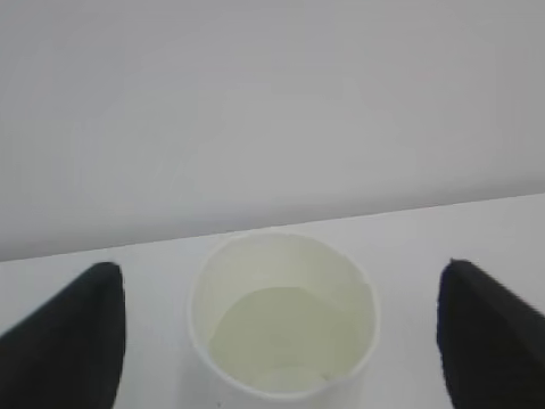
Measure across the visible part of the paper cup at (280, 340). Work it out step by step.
Physical span ~ 7.2 cm
Endpoints: (191, 340), (377, 340)
Span in the image = 377 - 191 = 186 px
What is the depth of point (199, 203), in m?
0.45
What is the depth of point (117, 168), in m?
0.42
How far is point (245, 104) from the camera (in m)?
0.40
